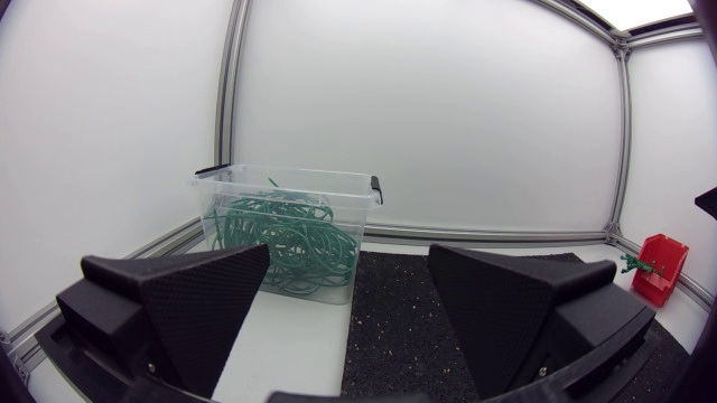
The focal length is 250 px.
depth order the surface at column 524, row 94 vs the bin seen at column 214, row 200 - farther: the surface at column 524, row 94
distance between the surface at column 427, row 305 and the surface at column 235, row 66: 676mm
